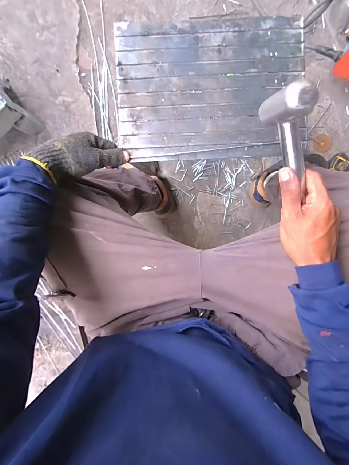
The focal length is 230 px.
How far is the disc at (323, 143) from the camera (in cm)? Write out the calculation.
Edge pixels: (322, 133), (322, 153)
Actual size ≈ 7.2 cm
Size in the image = 153 − 133 = 20 px
Depth = focal length × actual size / size in the image = 230 × 7.2 / 20 = 82.8 cm
